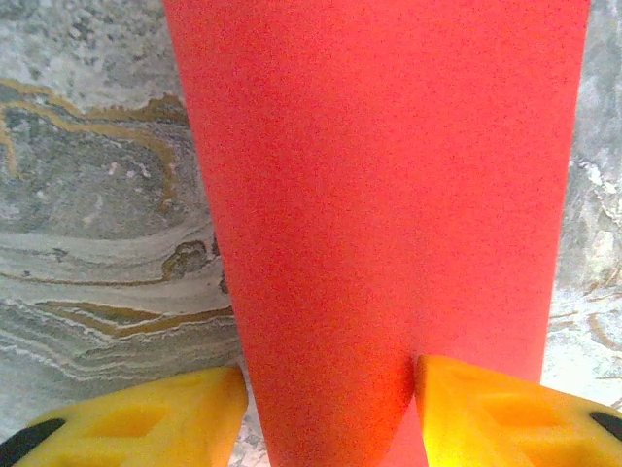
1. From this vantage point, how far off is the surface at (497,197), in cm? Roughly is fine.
9 centimeters
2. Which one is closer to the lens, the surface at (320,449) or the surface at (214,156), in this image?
the surface at (214,156)
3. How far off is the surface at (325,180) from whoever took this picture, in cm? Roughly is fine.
7 centimeters
